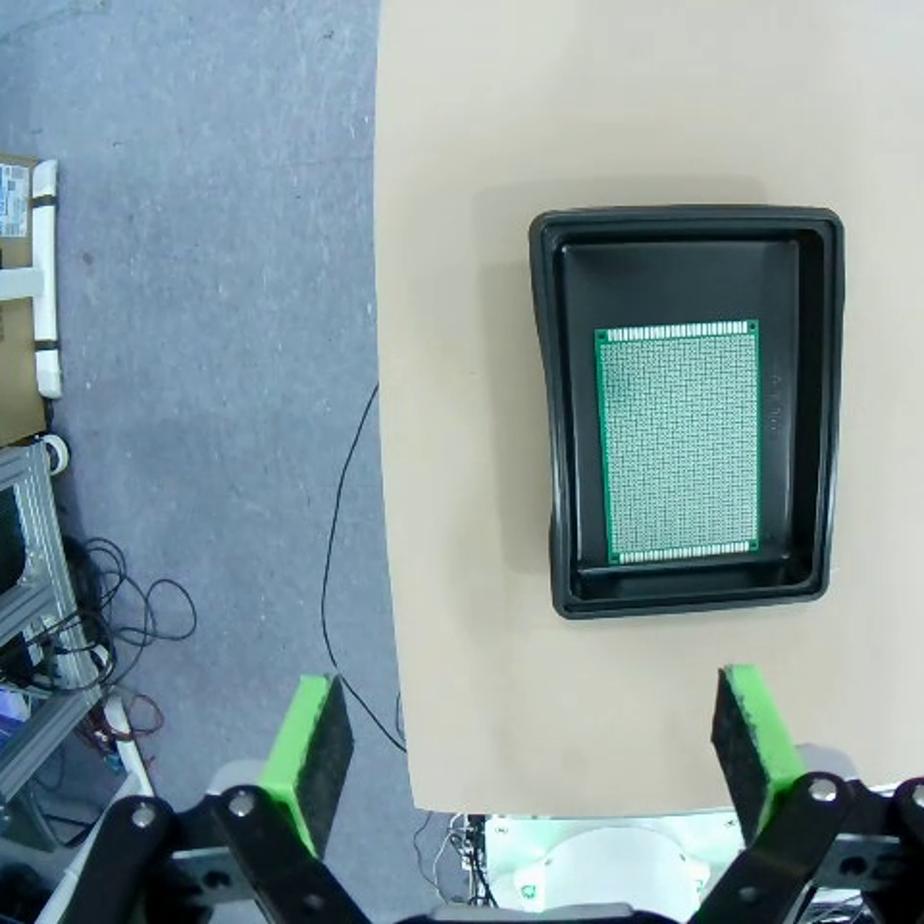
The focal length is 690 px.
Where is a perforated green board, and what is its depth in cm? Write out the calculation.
Location: (678, 384)
Edge pixels: (676, 326), (689, 557)
Size in the image = sqrt((689 - 676)^2 + (557 - 326)^2) = 231 px
True size ≈ 11.8 cm
Distance = focal length * true size / size in the image = 690 * 11.8 / 231 = 35.2 cm
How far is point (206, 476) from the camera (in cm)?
127.2
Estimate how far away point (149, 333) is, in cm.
118.9
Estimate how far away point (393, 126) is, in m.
0.294
